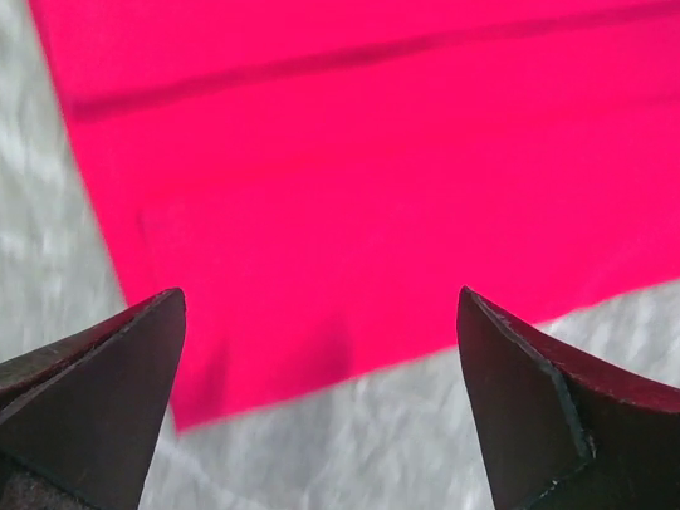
Is the spot at (416, 440) or is the spot at (64, 69) the farther one from the camera?
[A] the spot at (416, 440)
[B] the spot at (64, 69)
[A]
Estimate depth: the spot at (546, 456).
[A] 0.086m
[B] 0.152m
[A]
camera to the spot at (265, 254) distance pls
[A] 0.158m
[B] 0.224m
[B]
camera to the spot at (128, 78) distance pls
[A] 0.200m
[B] 0.432m
[A]
Say how much deeper the spot at (610, 285) sits than the spot at (21, 50).
[A] 0.076m
[B] 0.121m
[C] 0.048m
[A]
